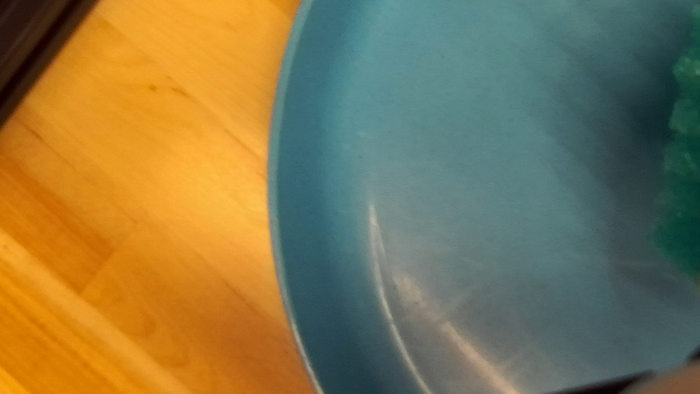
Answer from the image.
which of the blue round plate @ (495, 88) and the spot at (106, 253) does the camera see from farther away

spot at (106, 253)

